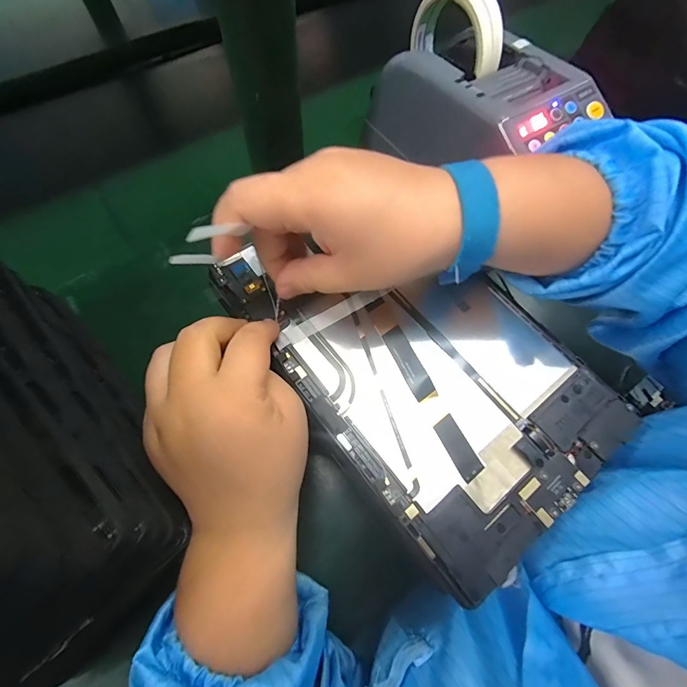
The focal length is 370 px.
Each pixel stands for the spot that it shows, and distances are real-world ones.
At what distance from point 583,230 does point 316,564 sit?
0.304 metres

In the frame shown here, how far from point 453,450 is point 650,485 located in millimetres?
100

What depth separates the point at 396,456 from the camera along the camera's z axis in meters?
0.197

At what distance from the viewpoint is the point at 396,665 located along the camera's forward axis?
0.666 ft

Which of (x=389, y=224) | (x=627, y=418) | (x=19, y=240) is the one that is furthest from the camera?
(x=19, y=240)

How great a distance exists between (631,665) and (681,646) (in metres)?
0.029

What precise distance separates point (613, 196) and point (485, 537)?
0.594 ft

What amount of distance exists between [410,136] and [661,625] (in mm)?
374

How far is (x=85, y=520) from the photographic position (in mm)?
147

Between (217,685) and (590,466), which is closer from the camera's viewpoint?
(217,685)

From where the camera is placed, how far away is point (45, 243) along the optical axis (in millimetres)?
460

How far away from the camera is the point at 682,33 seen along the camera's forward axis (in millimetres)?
392

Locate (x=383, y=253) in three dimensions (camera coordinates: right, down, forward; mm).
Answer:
(18, -41, 167)

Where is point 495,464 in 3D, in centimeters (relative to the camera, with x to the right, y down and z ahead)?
(8.2, 6.5, 19.8)

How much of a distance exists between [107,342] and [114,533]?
0.842 ft

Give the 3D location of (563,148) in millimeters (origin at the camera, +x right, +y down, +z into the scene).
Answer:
(122, -108, 204)

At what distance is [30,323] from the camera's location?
0.235 meters

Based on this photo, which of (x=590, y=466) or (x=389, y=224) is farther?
(x=590, y=466)

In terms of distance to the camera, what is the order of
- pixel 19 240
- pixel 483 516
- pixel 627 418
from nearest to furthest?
pixel 483 516 → pixel 627 418 → pixel 19 240

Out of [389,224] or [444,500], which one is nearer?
[389,224]

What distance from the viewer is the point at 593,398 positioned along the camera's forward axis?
0.214 metres

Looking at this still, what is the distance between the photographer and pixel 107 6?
0.723m

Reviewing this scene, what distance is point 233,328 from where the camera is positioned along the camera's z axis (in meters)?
0.202
